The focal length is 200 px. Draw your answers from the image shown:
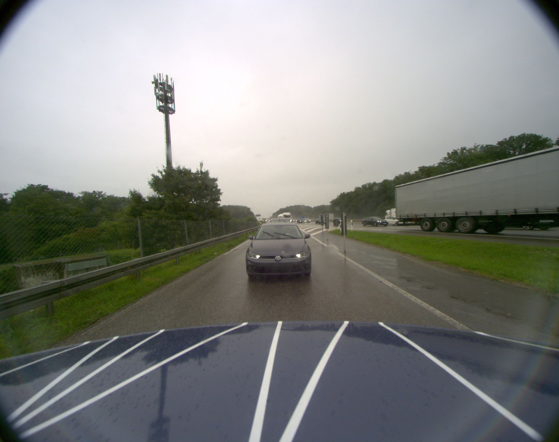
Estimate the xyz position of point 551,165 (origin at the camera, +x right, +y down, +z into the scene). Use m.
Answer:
(12.00, -2.55, 8.69)

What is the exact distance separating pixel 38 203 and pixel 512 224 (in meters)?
89.3

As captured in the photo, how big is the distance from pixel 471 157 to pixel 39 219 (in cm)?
13023

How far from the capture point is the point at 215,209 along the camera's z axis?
57.4ft

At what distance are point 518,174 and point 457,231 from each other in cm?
595

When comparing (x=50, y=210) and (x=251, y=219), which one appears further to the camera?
(x=50, y=210)

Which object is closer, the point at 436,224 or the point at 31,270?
the point at 436,224

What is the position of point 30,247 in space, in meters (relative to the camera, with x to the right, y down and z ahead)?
(-62.95, 6.18, 49.40)

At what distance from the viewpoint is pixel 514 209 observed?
9895mm

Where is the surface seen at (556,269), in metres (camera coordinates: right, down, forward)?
(7.35, 1.22, 5.24)

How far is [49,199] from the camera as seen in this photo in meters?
56.7

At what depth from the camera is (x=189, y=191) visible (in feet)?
51.5

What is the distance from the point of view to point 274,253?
5.02 metres

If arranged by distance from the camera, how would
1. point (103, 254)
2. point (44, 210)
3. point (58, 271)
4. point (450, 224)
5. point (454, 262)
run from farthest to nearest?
point (44, 210) → point (103, 254) → point (58, 271) → point (450, 224) → point (454, 262)

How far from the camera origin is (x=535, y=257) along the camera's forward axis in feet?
19.4

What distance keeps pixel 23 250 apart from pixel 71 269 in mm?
40527

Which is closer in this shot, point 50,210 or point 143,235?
point 143,235

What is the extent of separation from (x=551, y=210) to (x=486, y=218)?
265 centimetres

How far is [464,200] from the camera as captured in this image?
12.1 metres

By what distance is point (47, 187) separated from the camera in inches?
2923

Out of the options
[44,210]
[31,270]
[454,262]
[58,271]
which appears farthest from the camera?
[44,210]

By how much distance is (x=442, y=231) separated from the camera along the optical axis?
44.5 feet

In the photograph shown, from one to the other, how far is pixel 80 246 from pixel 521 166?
5647 cm
